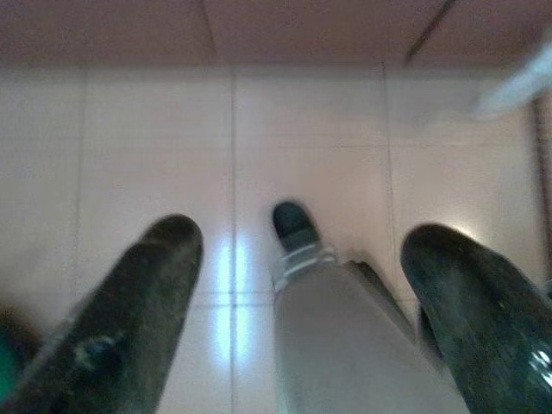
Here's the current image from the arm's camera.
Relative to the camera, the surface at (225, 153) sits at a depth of 651 millimeters.
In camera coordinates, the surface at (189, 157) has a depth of 652 millimeters.
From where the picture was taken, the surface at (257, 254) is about 651 millimeters away.
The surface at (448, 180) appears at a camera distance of 642 millimeters.
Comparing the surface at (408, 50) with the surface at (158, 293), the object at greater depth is the surface at (408, 50).
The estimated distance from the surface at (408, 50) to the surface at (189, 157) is 436 millimeters.
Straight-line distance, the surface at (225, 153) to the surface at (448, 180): 419 millimeters.
